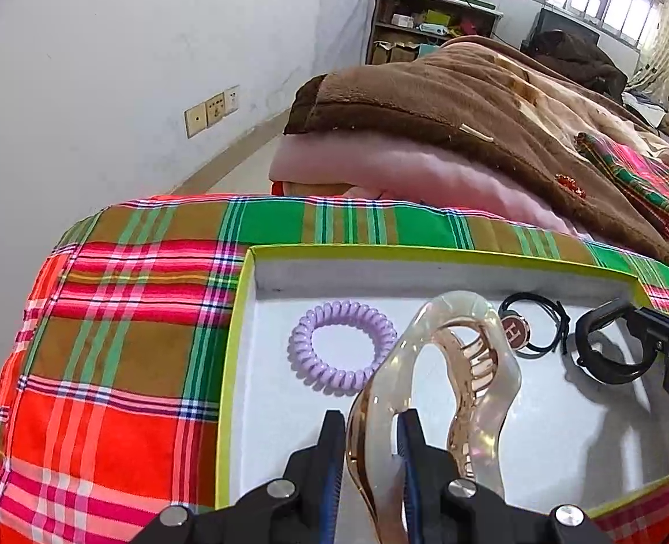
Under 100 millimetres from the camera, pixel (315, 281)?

no

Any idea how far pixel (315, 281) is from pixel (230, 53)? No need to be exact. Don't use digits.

one thousand ninety-four millimetres

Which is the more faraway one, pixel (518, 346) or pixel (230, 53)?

pixel (230, 53)

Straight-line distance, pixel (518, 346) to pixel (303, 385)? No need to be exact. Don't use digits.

one hundred twenty millimetres

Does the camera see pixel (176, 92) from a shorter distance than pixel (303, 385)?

no

